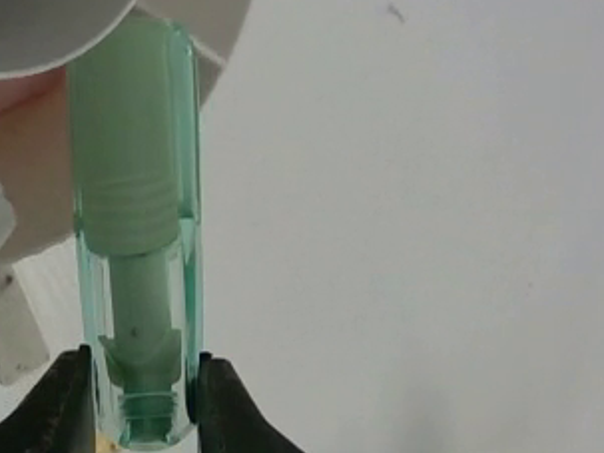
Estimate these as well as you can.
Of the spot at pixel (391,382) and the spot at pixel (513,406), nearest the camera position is the spot at pixel (391,382).
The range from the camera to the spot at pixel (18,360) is 26 cm.
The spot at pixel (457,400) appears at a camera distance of 52 cm.
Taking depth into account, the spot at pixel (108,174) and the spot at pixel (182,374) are 4 cm apart.
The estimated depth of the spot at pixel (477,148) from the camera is 44 cm.
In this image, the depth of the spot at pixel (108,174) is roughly 14 cm.
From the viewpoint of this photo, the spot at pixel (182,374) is 14 cm away.
